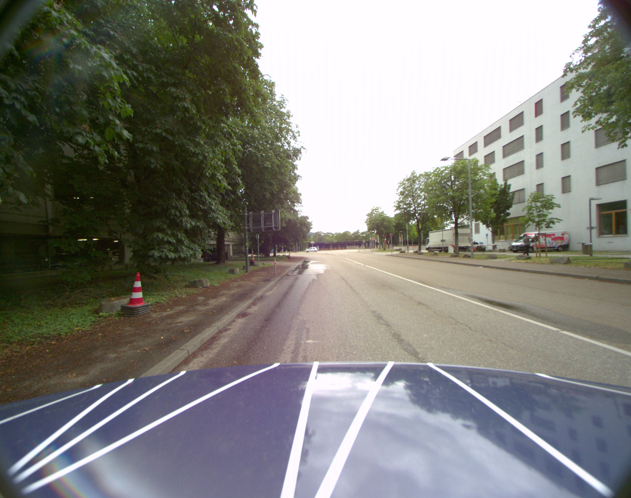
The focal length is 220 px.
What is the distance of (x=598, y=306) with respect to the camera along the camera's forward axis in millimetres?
5488

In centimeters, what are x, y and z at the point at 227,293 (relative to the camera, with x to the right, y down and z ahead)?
(-331, 157, 825)

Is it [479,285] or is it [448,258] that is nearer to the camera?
[479,285]

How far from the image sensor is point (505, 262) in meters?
14.8

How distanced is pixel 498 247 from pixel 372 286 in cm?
3766

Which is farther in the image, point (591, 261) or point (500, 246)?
point (500, 246)

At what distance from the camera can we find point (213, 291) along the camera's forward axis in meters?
8.68

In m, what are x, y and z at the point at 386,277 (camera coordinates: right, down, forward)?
(3.78, 1.38, 11.97)

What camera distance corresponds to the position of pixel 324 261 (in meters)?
27.0

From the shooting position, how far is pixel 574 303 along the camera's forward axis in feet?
19.1

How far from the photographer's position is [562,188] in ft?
86.5

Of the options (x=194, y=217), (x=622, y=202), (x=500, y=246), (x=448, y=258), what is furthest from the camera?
(x=500, y=246)

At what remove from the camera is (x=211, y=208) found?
8597 millimetres

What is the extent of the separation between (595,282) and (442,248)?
2818cm

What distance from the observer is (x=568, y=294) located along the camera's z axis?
6.66m

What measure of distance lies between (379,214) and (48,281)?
50771 millimetres

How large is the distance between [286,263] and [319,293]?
17.6m

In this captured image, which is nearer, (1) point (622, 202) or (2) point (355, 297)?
(2) point (355, 297)

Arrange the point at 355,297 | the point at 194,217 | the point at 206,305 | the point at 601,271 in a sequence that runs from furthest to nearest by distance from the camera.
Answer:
the point at 601,271 → the point at 194,217 → the point at 355,297 → the point at 206,305

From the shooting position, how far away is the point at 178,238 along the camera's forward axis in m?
6.97

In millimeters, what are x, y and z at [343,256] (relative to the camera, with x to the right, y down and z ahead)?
(4186, 856, 35284)

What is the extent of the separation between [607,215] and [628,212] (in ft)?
8.75

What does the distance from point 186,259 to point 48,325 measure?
3129 mm
